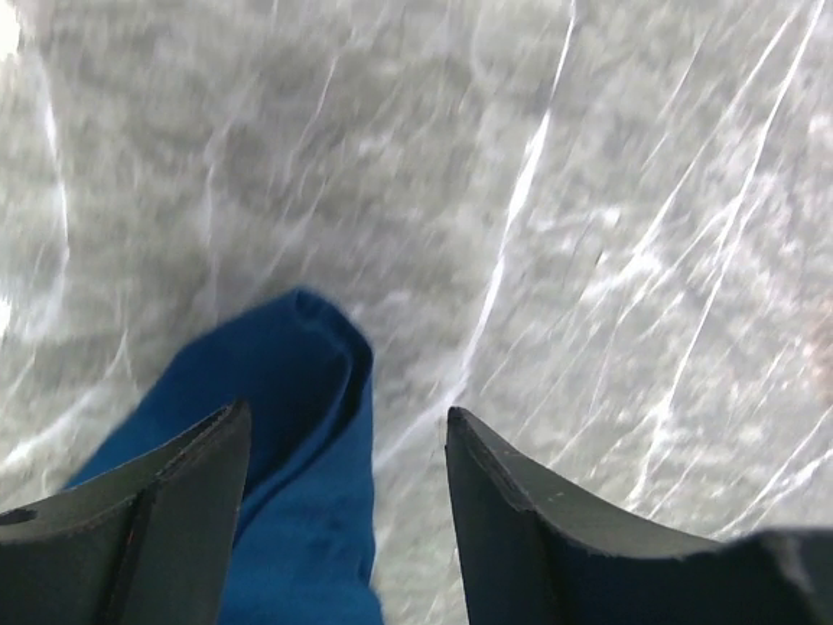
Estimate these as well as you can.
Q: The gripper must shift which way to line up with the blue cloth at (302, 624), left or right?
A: Left, I think.
